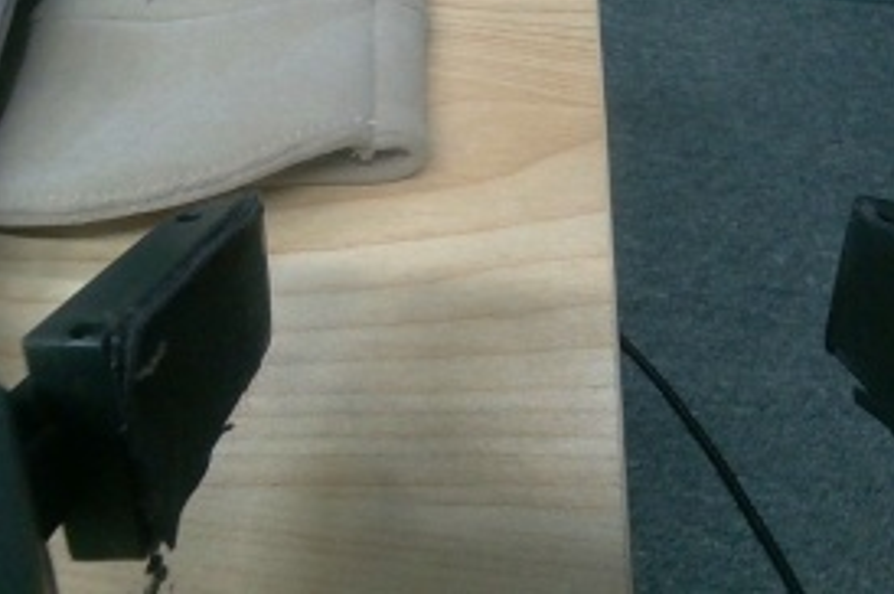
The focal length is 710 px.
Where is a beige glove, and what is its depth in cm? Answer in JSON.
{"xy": [223, 66], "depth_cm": 15.1}
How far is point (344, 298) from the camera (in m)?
0.13
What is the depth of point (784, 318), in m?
0.82
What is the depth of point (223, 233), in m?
0.08
